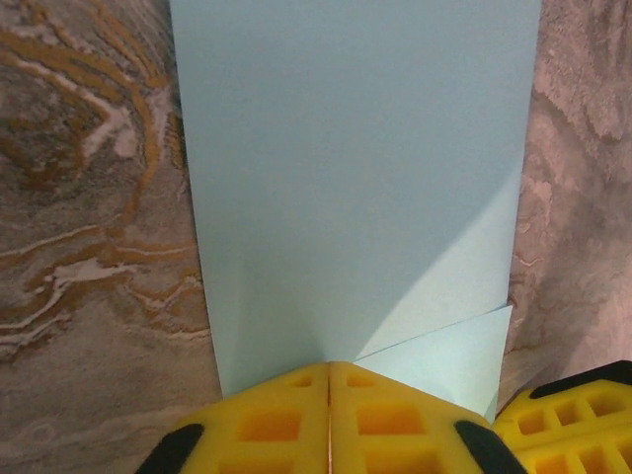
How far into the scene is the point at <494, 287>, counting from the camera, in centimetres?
The point at <494, 287> sits about 13.1 centimetres away.

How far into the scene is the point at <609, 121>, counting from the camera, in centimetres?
The point at <609, 121> sits about 16.2 centimetres away.

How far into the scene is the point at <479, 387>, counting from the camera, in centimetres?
The point at <479, 387> sits about 13.5 centimetres away.

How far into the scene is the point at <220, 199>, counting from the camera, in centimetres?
The point at <220, 199> sits about 7.3 centimetres away.

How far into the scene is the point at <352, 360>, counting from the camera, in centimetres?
The point at <352, 360> sits about 9.9 centimetres away.

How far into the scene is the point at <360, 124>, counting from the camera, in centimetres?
The point at <360, 124> sits about 8.8 centimetres away.

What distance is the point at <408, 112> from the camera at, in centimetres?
Approximately 9.6 centimetres.

